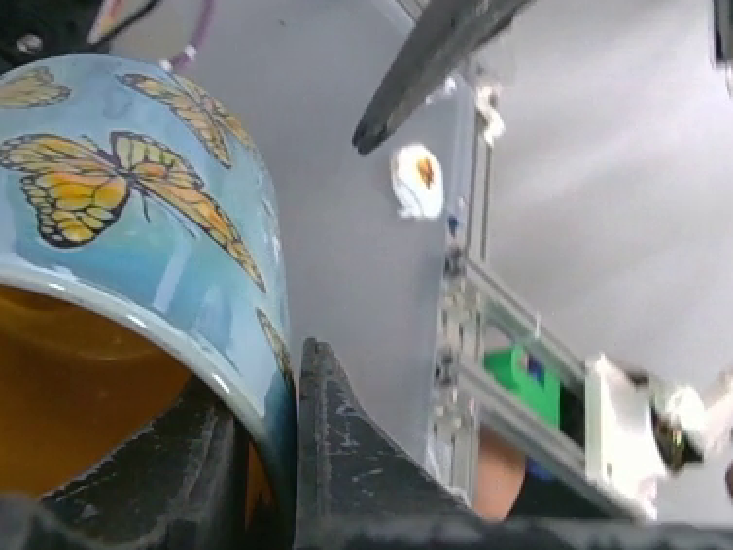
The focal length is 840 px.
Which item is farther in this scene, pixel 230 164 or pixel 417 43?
pixel 417 43

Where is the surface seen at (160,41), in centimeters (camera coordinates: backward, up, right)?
(-60.5, 17.2, -15.2)

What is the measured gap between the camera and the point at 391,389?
2.408ft

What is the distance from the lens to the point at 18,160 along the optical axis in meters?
0.117

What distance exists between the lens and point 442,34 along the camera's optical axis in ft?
0.622

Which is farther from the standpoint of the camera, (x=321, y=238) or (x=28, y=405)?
(x=321, y=238)

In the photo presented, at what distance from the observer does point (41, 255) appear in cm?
9.6

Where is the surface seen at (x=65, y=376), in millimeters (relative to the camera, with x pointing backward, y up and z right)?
(-174, -21, -64)

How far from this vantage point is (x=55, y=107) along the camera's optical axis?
14.0 centimetres

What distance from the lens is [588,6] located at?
112.7 cm

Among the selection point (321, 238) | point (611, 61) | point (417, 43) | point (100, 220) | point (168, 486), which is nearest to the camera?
point (168, 486)

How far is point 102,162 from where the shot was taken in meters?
0.125

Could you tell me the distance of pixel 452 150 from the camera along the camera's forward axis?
36.57 inches

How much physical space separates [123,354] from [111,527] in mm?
115

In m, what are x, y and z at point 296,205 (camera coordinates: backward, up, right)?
(-0.689, 0.058, -0.058)

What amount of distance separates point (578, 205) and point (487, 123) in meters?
0.589

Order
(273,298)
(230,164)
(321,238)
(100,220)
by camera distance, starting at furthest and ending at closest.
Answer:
(321,238)
(230,164)
(273,298)
(100,220)

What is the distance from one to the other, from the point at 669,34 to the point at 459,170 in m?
0.446

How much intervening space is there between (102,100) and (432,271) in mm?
696

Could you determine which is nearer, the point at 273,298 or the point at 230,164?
the point at 273,298

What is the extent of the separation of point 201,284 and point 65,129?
0.139ft

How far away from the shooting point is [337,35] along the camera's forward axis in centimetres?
80.5

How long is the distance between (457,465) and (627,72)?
2.351 feet
